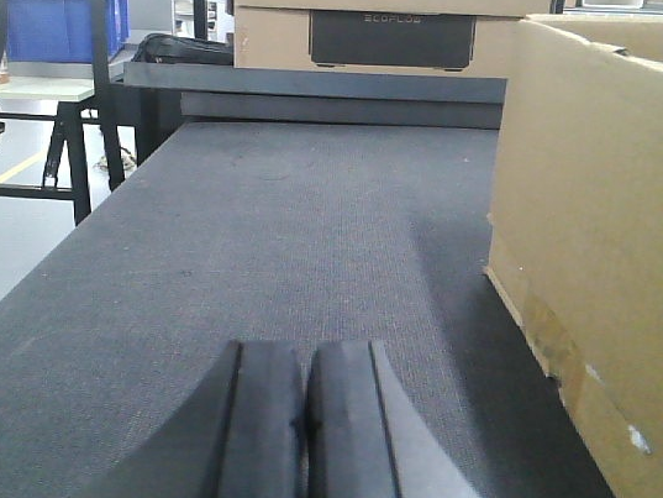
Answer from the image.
The camera is separated from the side table at x=0, y=92 by 123.0 centimetres.
By my estimate, the surface at x=193, y=367 is 37.3 centimetres from the camera.
In this image, the depth of the blue bin at x=37, y=21 is roughly 130.3 centimetres.
The front-to-back separation from the surface at x=648, y=226 back to the surface at x=288, y=21 is 62.7 centimetres.
